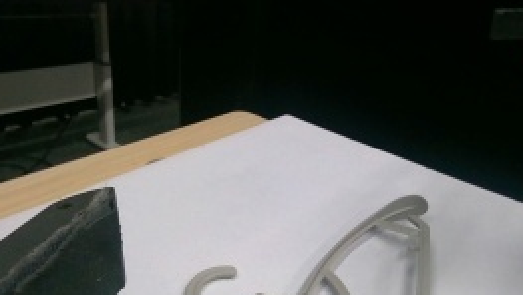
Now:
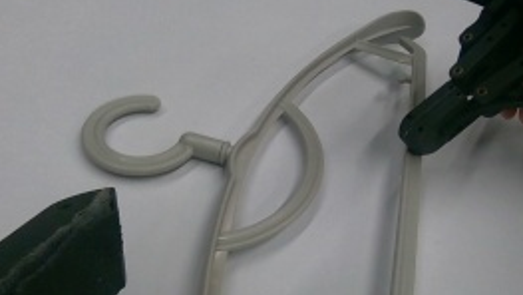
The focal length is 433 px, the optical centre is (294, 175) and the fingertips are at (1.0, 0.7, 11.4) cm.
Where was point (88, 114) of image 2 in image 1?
[188, 280]
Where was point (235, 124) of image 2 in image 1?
[289, 287]
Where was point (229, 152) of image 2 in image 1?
out of view
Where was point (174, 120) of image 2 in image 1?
[247, 283]
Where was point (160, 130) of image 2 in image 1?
[237, 291]
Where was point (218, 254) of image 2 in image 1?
out of view
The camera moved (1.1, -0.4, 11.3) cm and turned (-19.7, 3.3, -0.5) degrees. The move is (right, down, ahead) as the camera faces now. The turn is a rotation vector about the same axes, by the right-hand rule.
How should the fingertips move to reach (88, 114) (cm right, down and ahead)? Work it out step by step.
Same point in image 1: (188, 280)
Lens distortion: small
With the camera's turn undone = (188, 280) rotated by (19.7, -3.3, 0.5) degrees = (163, 128)
Shift in x = 163 − 88 = 75 px
Pixels from centre = 163 − 294 = -131 px
Depth = (focal length × move right − pixels from centre × move ahead) / shift = (433 × 1.1 − (-131) × 11.3) / 75 = (476.3 − (-1480.3)) / 75 = 1956.6 / 75 = 26.1 cm
Right of the camera = (x − centre x) × depth / focal length = (88 − 294) × 26.1 / 433 = -12.4 cm
Down from the camera = (y − centre y) × depth / focal length = (114 − 175) × 26.1 / 433 = -3.7 cm
Offset = (right, down, depth) − fingertips = (-12.4, -3.7, 26.1) − (1.0, 0.7, 11.4) = (-13.4, -4.4, 14.7) cm
Between the fingers? no
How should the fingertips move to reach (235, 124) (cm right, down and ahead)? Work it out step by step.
Same point in image 1: (289, 287)
Lens distortion: small
With the camera's turn undone = (289, 287) rotated by (19.7, -3.3, 0.5) degrees = (264, 135)
Shift in x = 264 − 235 = 29 px
Pixels from centre = 264 − 294 = -30 px
Depth = (focal length × move right − pixels from centre × move ahead) / shift = (433 × 1.1 − (-30) × 11.3) / 29 = (476.3 − (-339)) / 29 = 815.3 / 29 = 28.1 cm
Right of the camera = (x − centre x) × depth / focal length = (235 − 294) × 28.1 / 433 = -3.8 cm
Down from the camera = (y − centre y) × depth / focal length = (124 − 175) × 28.1 / 433 = -3.3 cm
Offset = (right, down, depth) − fingertips = (-3.8, -3.3, 28.1) − (1.0, 0.7, 11.4) = (-4.8, -4.0, 16.7) cm
Between the fingers? no
